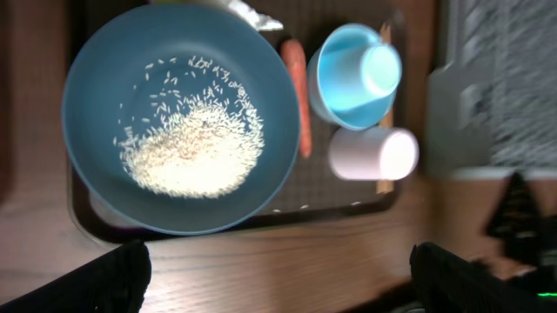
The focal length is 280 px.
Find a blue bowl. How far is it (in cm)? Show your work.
Pixel: (165, 31)
Edges: (63, 119), (298, 119)
Apparent span = 298 - 63 = 235 px
Real span ~ 20.2 cm
Depth = focal length * real span / apparent span = 280 * 20.2 / 235 = 24.1 cm
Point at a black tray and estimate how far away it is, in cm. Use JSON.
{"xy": [318, 196], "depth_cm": 37.3}
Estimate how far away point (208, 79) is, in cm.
29.5
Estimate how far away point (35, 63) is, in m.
0.231
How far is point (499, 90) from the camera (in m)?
0.410
